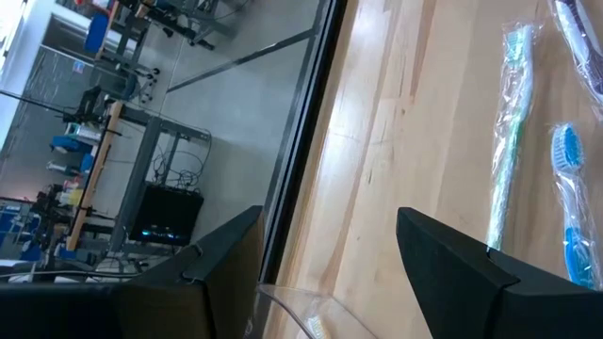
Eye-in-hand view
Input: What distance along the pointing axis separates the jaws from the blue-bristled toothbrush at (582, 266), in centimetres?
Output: 5.1 centimetres
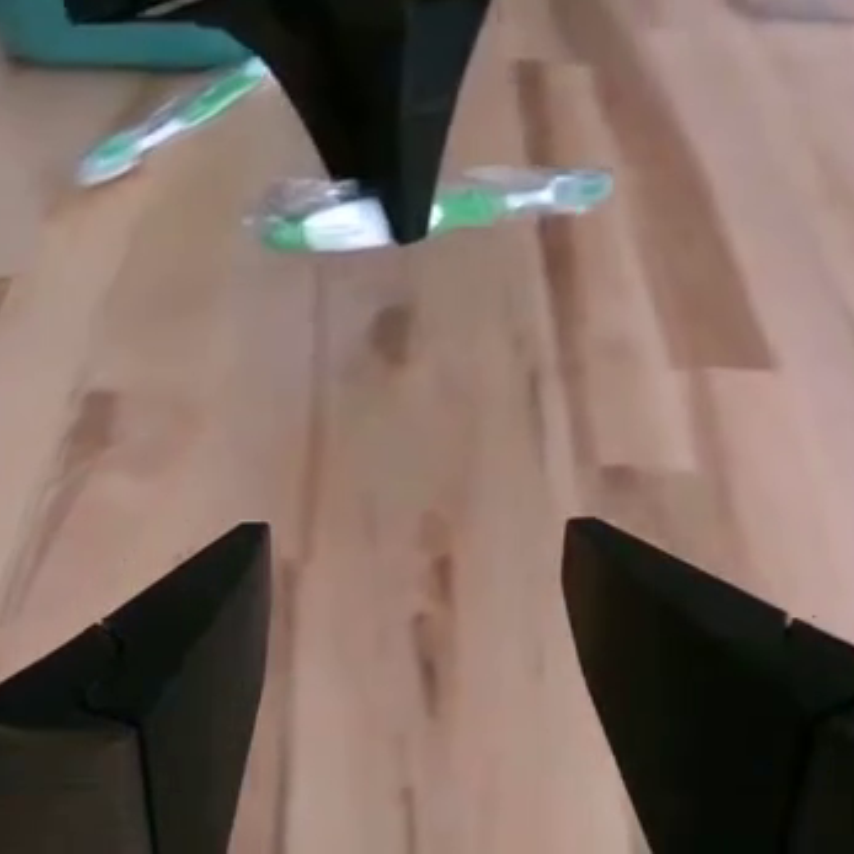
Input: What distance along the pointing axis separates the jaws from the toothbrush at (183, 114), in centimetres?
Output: 33.3 centimetres
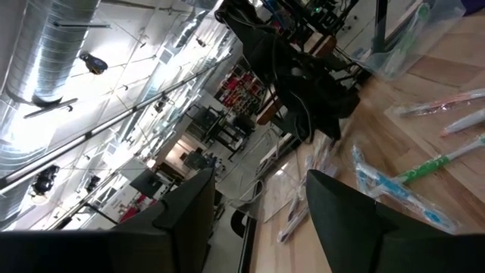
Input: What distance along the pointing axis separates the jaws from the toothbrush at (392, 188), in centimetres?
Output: 19.8 centimetres
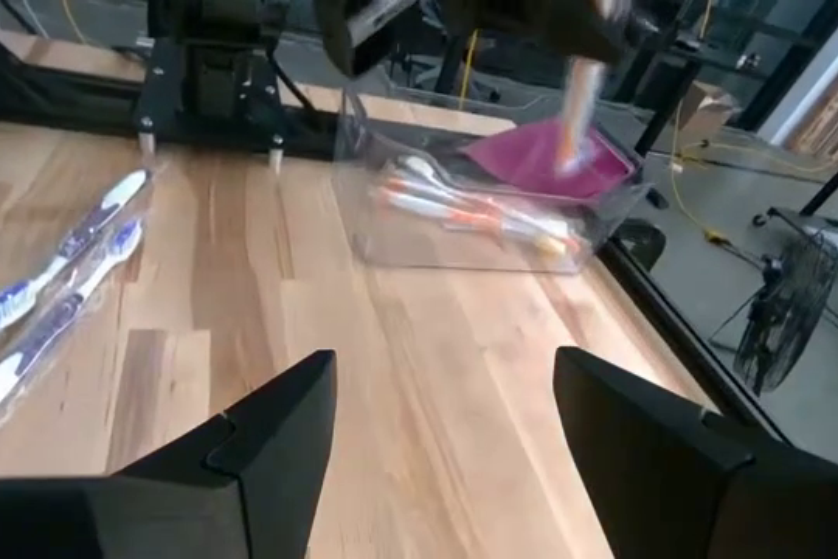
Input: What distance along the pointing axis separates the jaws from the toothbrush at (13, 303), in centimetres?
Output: 14.5 centimetres
